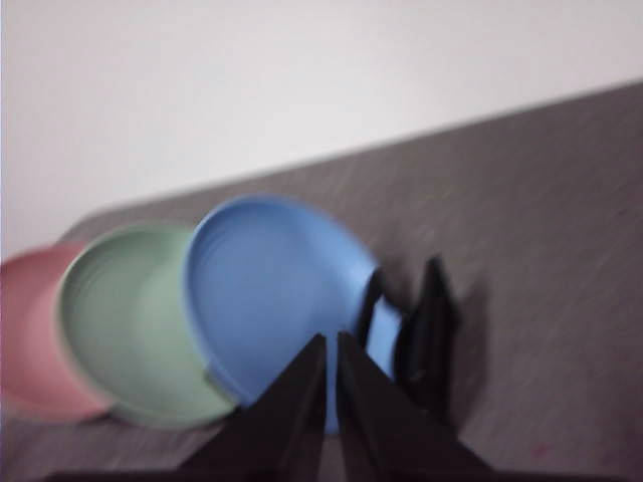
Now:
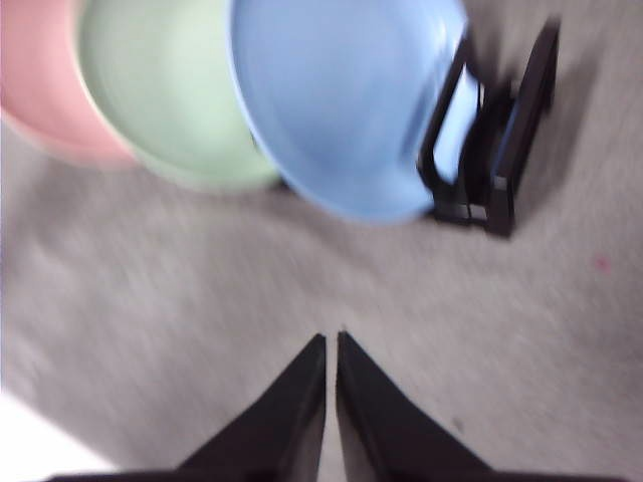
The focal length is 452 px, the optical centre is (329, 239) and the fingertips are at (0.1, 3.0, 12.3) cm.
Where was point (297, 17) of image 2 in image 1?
[248, 270]
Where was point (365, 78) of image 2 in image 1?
[302, 311]
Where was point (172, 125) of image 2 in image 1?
[143, 372]
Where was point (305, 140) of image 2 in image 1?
[256, 362]
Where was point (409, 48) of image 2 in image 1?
[336, 288]
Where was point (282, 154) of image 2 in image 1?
[235, 374]
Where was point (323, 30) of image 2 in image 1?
[267, 278]
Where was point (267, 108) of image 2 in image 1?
[221, 341]
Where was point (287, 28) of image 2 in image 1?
[240, 278]
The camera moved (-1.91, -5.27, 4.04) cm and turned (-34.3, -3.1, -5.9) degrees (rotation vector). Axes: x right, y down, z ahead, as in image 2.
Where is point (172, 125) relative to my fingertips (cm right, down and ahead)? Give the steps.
Same point in image 1: (143, 372)
Lens distortion: small
Corrected for the turn = (143, 372) rotated by (34.3, 3.1, 5.9) degrees = (170, 74)
Disparity in y = 74 - 125 = -51 px
Pixels from centre = 74 - 239 = -165 px
Depth = (focal length * move down - pixels from centre * move ahead) / disparity = (452 * (-5.27) - (-165) * 4.04) / (-51) = (-2382.04 - (-666.6)) / (-51) = -1715.44 / (-51) = 33.6 cm
Right of the camera = (x - centre x) * depth / focal length = (172 - 329) * 33.6 / 452 = -11.7 cm
Down from the camera = (y - centre y) * depth / focal length = (125 - 239) * 33.6 / 452 = -8.5 cm
Offset = (right, down, depth) - fingertips = (-11.7, -8.5, 33.6) - (0.1, 3.0, 12.3) = (-11.8, -11.5, 21.3) cm
Would the fingertips close on that exact spot? no
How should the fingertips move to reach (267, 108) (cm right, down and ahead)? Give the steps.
Same point in image 1: (221, 341)
Lens distortion: small
Corrected for the turn = (221, 341) rotated by (34.3, 3.1, 5.9) degrees = (246, 50)
Disparity in y = 50 - 108 = -58 px
Pixels from centre = 50 - 239 = -189 px
Depth = (focal length * move down - pixels from centre * move ahead) / disparity = (452 * (-5.27) - (-189) * 4.04) / (-58) = (-2382.04 - (-763.56)) / (-58) = -1618.48 / (-58) = 27.9 cm
Right of the camera = (x - centre x) * depth / focal length = (267 - 329) * 27.9 / 452 = -3.8 cm
Down from the camera = (y - centre y) * depth / focal length = (108 - 239) * 27.9 / 452 = -8.1 cm
Offset = (right, down, depth) - fingertips = (-3.8, -8.1, 27.9) - (0.1, 3.0, 12.3) = (-3.9, -11.1, 15.6) cm
Would the fingertips close on that exact spot? no
